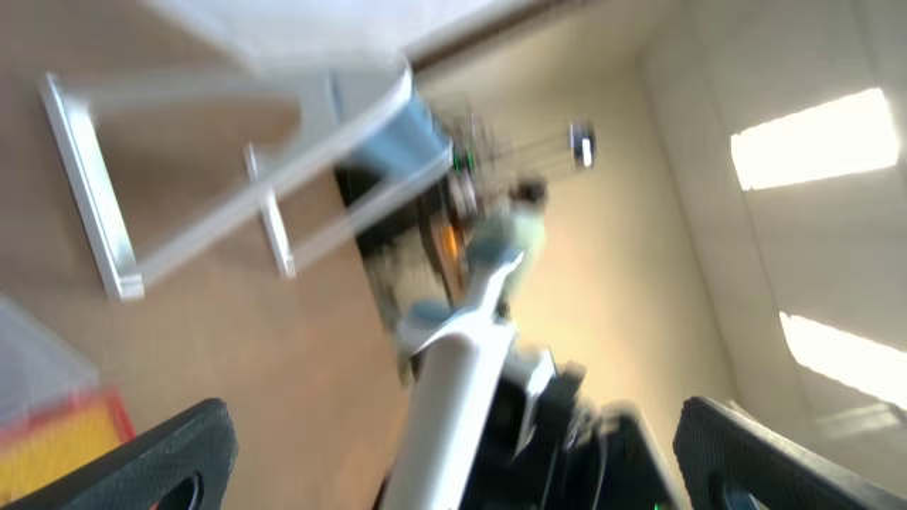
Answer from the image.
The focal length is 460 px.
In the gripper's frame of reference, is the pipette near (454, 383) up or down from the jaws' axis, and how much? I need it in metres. Down: 0.030 meters.
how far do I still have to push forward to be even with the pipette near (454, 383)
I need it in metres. 0.046 meters.
